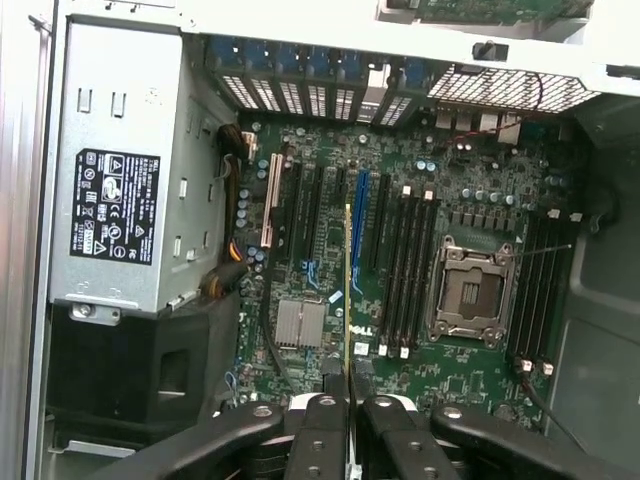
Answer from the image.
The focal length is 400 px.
### Which one is more distant from the lens: the power supply at pixel column 121, row 200 or the CPU socket at pixel column 470, row 290?
the CPU socket

### Distance from the power supply at pixel column 121, row 200 to the CPU socket at pixel column 470, row 290? Answer in centimeters.
approximately 30.4 centimetres

### Would the spot at column 386, row 311 be farther from the viewpoint than the spot at column 397, row 41?
yes

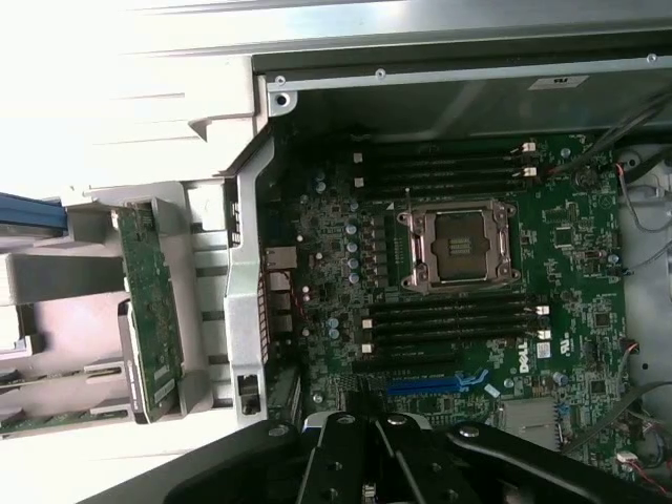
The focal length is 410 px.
### Which one is more distant from the lens: the spot at column 156, row 384 or the motherboard at pixel column 567, row 231?
the motherboard at pixel column 567, row 231

### Distance from the spot at column 573, row 343 to the motherboard at pixel column 567, row 231? Answer in centimeters.
approximately 9.8 centimetres

### Would the spot at column 522, row 49 be farther from the viewpoint than the spot at column 552, row 288?
no

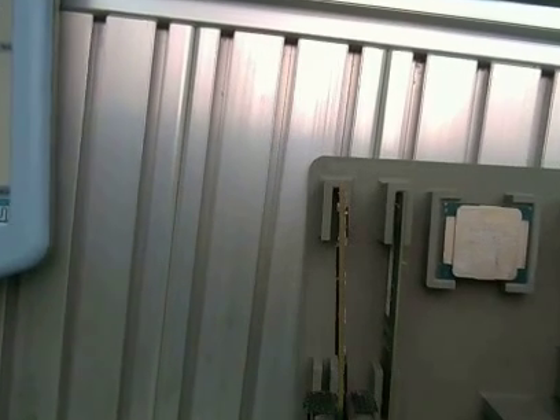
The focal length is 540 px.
### Distance from the spot at column 35, row 126 to the spot at column 320, row 131? Answer in centimeters.
approximately 16.6 centimetres

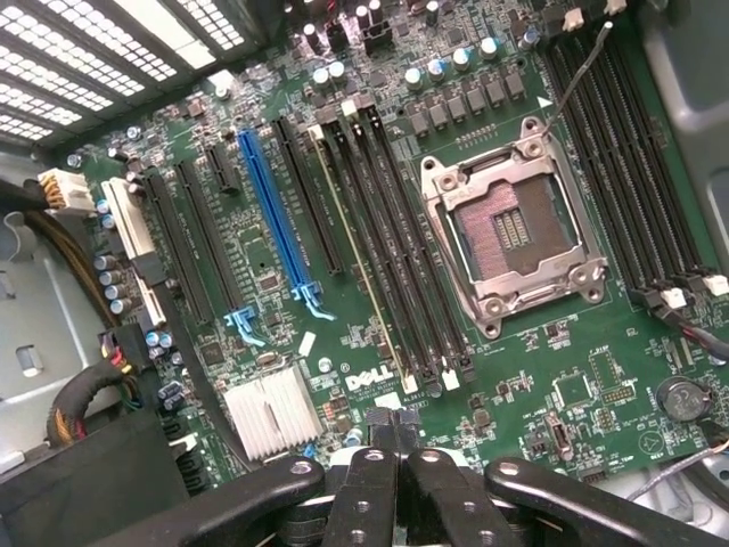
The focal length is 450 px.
### Distance from the green motherboard at pixel column 570, row 376 to the spot at column 170, row 449? Answer in centimeters.
approximately 22.0 centimetres

